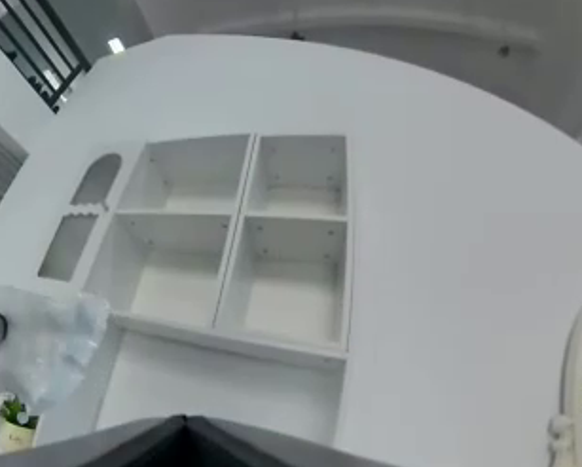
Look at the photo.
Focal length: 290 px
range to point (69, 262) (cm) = 67
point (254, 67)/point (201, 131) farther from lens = point (254, 67)
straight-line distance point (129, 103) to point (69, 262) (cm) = 137
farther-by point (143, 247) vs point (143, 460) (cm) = 87
